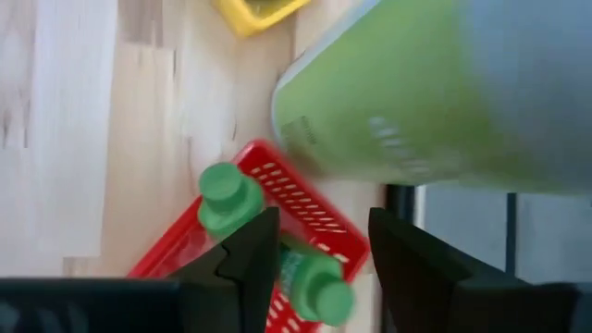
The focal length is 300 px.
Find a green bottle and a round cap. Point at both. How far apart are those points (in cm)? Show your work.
Green bottle: pixel (233, 202), depth: about 13.9 cm
Round cap: pixel (334, 300), depth: about 14.6 cm
Gap across the image: about 6.8 cm
Depth gap = 14.6 - 13.9 = 0.7 cm
Distance = sqrt(gap across the image^2 + depth gap^2) = sqrt(6.8^2 + 0.7^2) = 6.8 cm
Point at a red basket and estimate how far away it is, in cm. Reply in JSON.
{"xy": [311, 215], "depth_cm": 22.4}
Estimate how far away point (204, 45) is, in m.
0.226
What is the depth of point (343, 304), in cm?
14.7
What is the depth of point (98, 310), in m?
0.034
